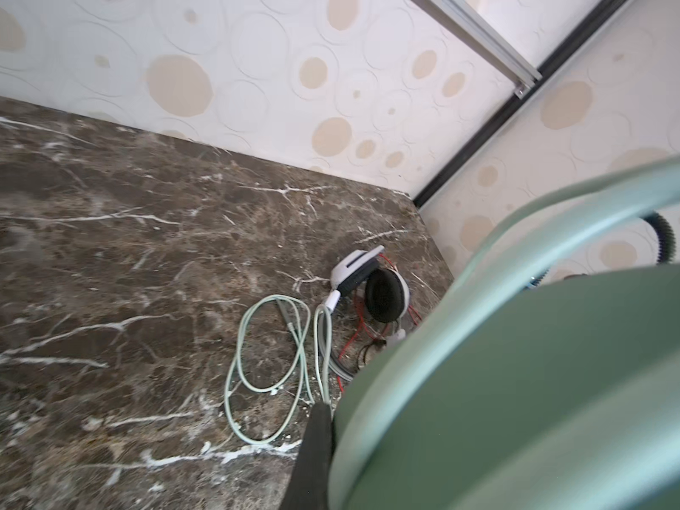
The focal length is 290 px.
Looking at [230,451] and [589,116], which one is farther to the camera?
[589,116]

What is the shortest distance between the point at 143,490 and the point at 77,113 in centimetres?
55.0

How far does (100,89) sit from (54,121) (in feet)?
0.28

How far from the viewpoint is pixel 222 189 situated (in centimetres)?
56.1

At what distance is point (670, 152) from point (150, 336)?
96.3 cm

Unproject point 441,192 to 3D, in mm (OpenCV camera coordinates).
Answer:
(344, -199, 977)

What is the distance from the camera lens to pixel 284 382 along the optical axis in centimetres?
42.6

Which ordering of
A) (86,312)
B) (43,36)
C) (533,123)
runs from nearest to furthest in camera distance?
(86,312) → (43,36) → (533,123)

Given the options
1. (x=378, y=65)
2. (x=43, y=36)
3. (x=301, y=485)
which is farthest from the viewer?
(x=378, y=65)

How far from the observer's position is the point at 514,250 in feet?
0.22

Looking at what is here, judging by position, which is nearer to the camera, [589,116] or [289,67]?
[289,67]

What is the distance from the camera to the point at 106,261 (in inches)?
15.19

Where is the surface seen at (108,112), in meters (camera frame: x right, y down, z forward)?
(-0.413, -0.237, 0.502)

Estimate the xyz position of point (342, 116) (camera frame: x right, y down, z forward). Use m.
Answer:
(0.006, -0.305, 0.673)

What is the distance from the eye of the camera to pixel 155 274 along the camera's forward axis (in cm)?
41.1

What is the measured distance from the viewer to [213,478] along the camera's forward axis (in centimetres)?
32.6

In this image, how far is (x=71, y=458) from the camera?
277 millimetres

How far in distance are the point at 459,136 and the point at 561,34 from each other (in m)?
0.28

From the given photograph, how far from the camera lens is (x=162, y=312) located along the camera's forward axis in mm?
389

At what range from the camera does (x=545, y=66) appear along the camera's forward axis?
72.0 cm

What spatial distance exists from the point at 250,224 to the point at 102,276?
9.50 inches

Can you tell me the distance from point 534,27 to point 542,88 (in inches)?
6.08

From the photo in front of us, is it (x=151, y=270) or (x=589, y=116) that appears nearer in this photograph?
(x=151, y=270)
